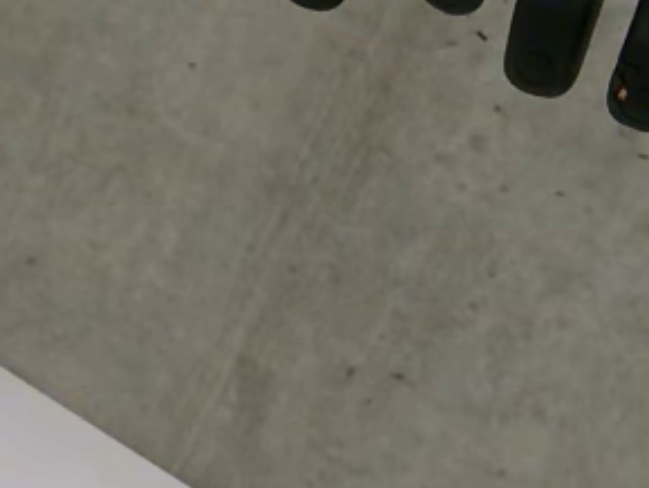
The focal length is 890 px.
How far back from the lens is the point at 224,374?
Answer:
Roughly 72.7 cm.
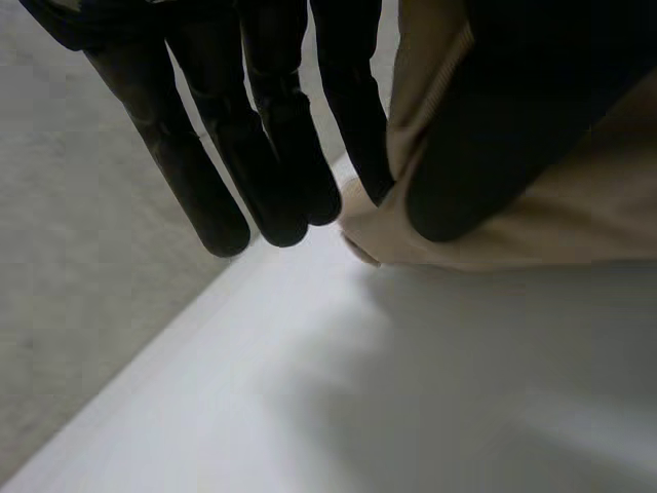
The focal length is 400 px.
How far back from the lens is the point at 255,234?
Answer:
Roughly 62.5 cm.
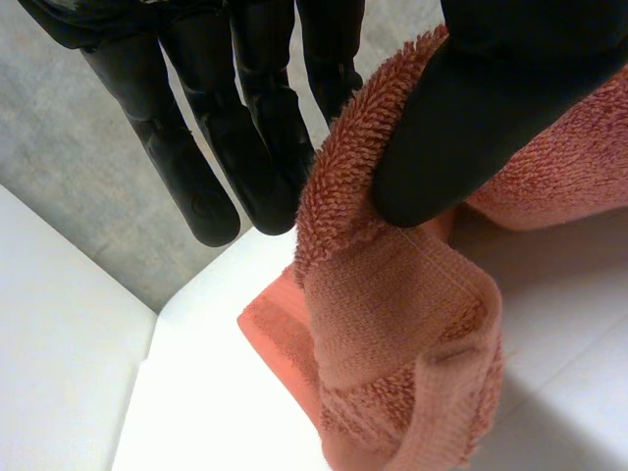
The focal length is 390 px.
How far back from the lens is the point at 536,300?
Answer:
Roughly 20.4 cm.
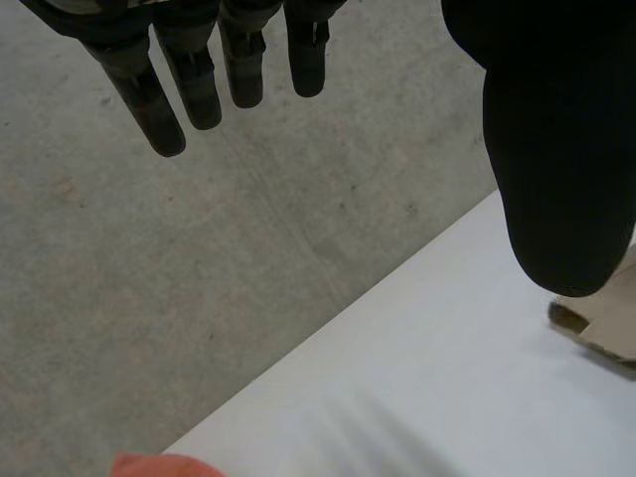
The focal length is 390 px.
How far back from the lens is the point at 79,385?
Answer:
Roughly 56.9 cm.
